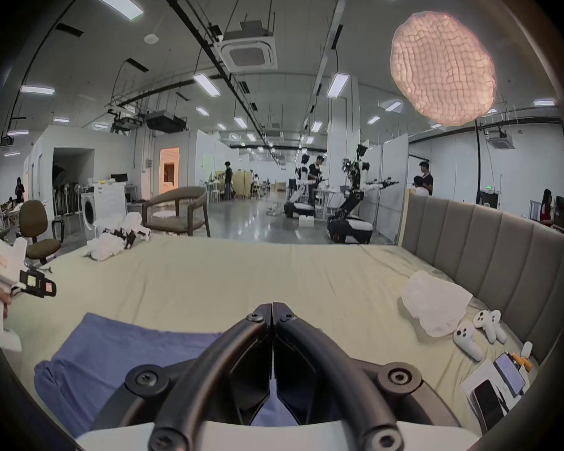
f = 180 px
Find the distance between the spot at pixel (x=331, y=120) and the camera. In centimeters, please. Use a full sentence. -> Measured from the camera, the spot at pixel (x=331, y=120) is 532.9 cm away.
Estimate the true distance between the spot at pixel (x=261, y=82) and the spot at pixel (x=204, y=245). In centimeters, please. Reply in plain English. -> Straight-line distance, the spot at pixel (x=261, y=82) to the spot at pixel (x=204, y=245): 706.3 cm.
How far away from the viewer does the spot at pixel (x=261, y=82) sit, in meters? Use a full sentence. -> The camera sees the spot at pixel (x=261, y=82) at a depth of 5.314 m.
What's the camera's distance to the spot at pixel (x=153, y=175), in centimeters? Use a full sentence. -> The estimated depth of the spot at pixel (x=153, y=175) from the camera is 614.7 cm.
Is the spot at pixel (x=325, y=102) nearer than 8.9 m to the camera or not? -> Yes.
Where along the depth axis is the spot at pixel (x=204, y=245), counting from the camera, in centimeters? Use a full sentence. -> Along the camera's viewing axis, the spot at pixel (x=204, y=245) is 89.4 cm out.
